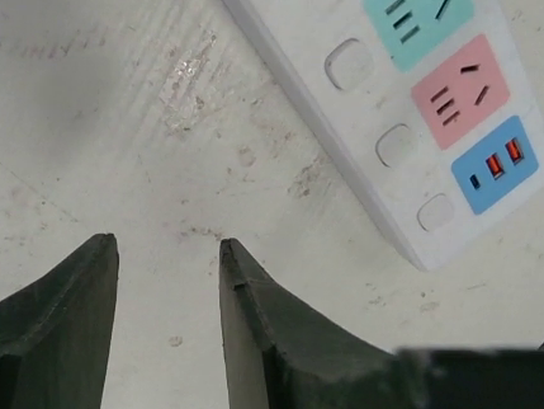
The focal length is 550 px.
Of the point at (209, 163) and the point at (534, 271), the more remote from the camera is the point at (534, 271).
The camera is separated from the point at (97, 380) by 11.9 centimetres.
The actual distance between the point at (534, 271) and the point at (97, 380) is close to 29.3 centimetres.
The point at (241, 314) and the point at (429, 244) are 17.3 centimetres apart.
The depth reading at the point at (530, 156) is 25.2 centimetres.
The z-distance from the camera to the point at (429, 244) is 25.5 centimetres.
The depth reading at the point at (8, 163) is 19.4 centimetres.
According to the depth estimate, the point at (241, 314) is 9.8 centimetres from the camera.
